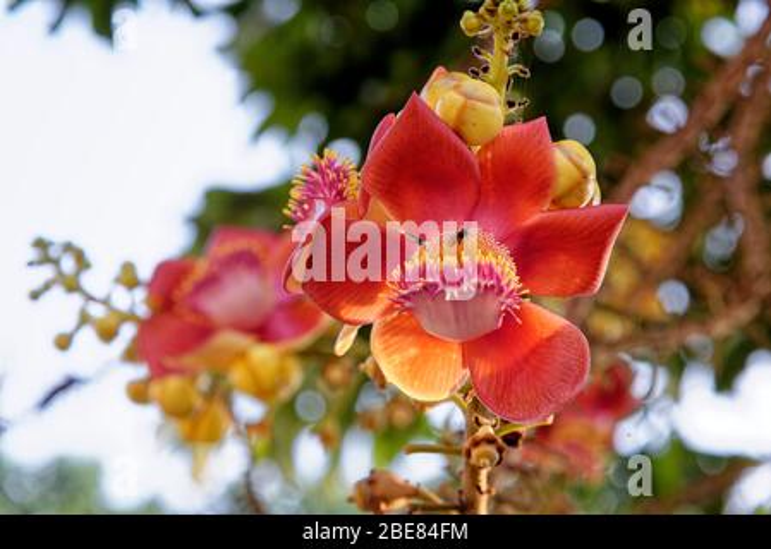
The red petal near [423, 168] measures 1.4 in across.
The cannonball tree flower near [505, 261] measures 4.0 in across.
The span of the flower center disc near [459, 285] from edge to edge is 1.5 in.
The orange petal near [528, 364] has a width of 1.4 in.
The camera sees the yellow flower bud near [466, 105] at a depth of 22.0 in.
